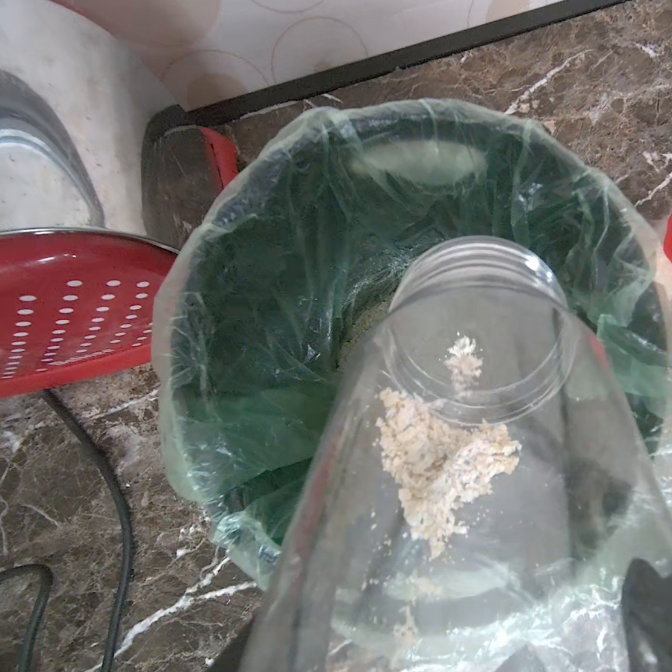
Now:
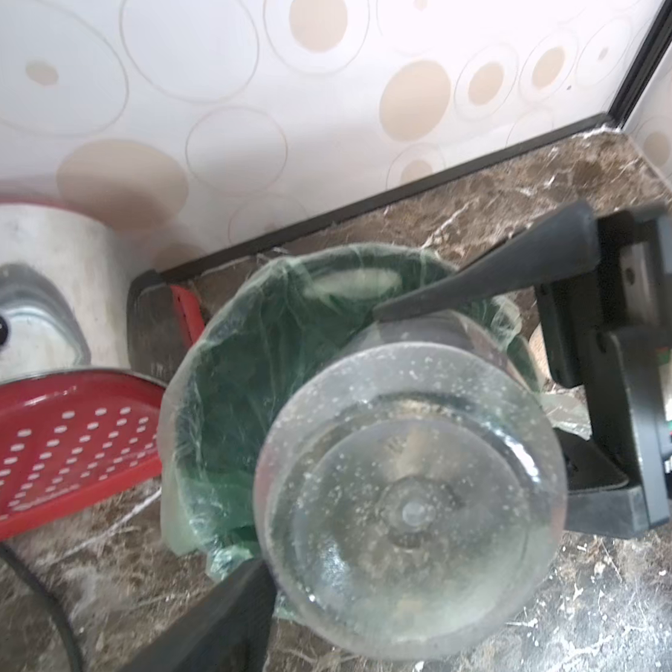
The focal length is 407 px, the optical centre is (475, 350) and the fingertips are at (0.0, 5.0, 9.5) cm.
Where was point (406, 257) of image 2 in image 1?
[503, 129]
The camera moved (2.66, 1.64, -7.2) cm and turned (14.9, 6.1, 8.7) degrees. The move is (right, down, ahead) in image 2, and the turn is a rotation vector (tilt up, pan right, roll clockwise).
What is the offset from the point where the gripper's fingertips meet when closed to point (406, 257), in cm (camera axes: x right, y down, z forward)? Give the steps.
Same point in image 1: (503, 129)
Lens distortion: small
With the camera's turn undone = (503, 129) rotated by (-14.9, -6.1, -8.7) degrees = (436, 253)
Parallax in x = 436 - 406 = 30 px
Pixels from centre = 436 - 475 = -39 px
Depth = (focal length * move right - pixels from centre * move ahead) / parallax = (407 * 2.66 - (-39) * (-7.2)) / 30 = (1082.62 - 280.8) / 30 = 801.82 / 30 = 26.7 cm
Right of the camera ~ -4.5 cm
Down from the camera ~ -5.7 cm
From the fingertips = (right, down, depth) - fingertips = (-4.5, -5.7, 26.7) - (0.0, 5.0, 9.5) = (-4.5, -10.7, 17.2) cm
Between the fingers? no
